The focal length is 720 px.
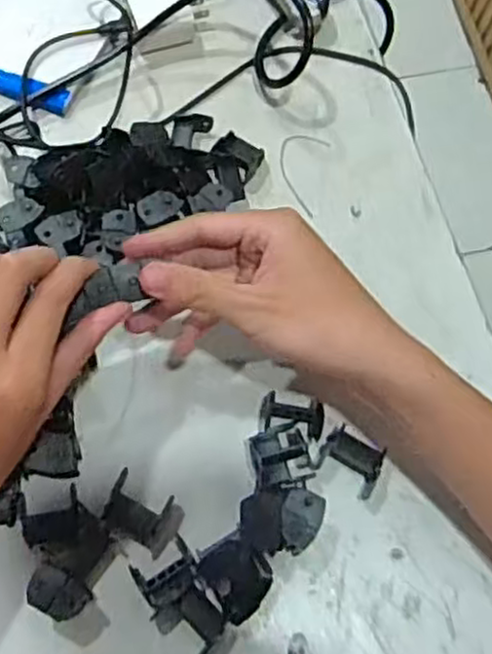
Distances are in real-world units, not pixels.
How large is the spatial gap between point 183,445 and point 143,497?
37 millimetres

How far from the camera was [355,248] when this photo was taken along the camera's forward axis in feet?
1.572

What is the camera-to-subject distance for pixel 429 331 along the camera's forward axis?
1.515ft

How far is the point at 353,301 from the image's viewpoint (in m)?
0.363

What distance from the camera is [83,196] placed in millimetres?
431

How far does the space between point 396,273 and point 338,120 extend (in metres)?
0.124

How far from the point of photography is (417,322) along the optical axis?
1.521 feet

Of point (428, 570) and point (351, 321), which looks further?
point (428, 570)

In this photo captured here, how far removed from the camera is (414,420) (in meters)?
0.367

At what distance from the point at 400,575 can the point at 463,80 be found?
1.397 meters

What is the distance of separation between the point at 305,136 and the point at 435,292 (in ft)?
0.460

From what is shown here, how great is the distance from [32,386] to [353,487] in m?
0.199

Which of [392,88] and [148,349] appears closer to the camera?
[148,349]

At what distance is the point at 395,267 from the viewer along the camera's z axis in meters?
0.479

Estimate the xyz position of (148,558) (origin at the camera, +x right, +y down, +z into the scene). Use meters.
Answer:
(-0.054, 0.121, 0.402)

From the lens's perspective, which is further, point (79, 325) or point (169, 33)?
point (169, 33)

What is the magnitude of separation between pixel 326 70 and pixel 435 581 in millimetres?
347

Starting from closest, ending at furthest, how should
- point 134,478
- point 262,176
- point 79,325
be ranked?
point 79,325
point 134,478
point 262,176

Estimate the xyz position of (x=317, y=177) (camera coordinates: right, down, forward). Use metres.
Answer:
(0.048, -0.106, 0.495)

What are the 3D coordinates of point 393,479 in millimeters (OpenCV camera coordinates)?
(80, 82, 431)

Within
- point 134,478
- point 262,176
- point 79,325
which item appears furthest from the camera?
point 262,176

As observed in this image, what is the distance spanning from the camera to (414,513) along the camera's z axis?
0.427 m

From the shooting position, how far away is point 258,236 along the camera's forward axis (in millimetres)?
364
